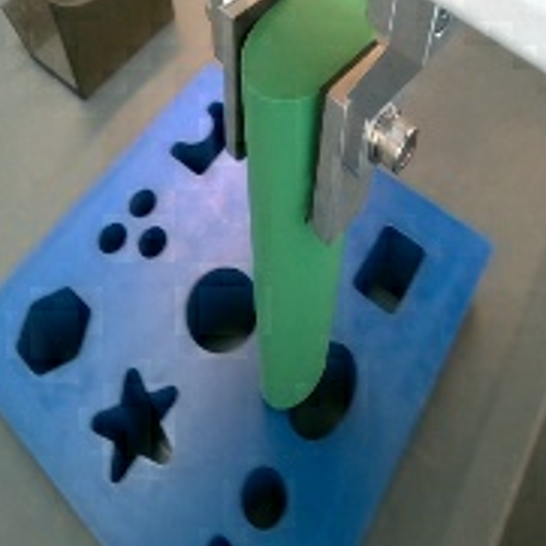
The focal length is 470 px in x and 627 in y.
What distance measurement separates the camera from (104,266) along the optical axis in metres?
0.28

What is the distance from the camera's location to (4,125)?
413 millimetres

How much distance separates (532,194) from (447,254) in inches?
5.12

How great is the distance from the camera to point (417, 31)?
9.4 centimetres

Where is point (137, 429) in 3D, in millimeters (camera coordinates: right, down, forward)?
(-78, 67, 268)

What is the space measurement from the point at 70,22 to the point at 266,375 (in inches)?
11.76

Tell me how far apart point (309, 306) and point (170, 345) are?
107 mm

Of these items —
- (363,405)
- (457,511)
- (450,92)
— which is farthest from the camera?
(450,92)

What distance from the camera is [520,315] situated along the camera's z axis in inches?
12.51

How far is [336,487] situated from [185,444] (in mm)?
76

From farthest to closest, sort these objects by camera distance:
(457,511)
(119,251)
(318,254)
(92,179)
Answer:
(92,179) > (119,251) > (457,511) > (318,254)

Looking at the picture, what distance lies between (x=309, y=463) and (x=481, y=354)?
0.465ft

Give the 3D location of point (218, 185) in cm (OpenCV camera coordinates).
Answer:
(-3.6, -4.3, 30.9)

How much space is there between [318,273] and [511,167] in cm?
27.4

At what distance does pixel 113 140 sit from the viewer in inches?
15.79

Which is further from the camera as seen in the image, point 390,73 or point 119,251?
point 119,251

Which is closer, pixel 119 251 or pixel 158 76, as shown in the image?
pixel 119 251

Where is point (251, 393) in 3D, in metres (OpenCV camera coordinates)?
(-0.011, 0.047, 0.247)

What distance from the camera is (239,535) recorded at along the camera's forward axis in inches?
8.58

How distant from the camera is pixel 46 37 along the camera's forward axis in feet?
1.49

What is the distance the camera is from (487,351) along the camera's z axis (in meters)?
0.31

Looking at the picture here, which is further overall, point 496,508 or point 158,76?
point 158,76

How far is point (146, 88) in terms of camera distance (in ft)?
1.40
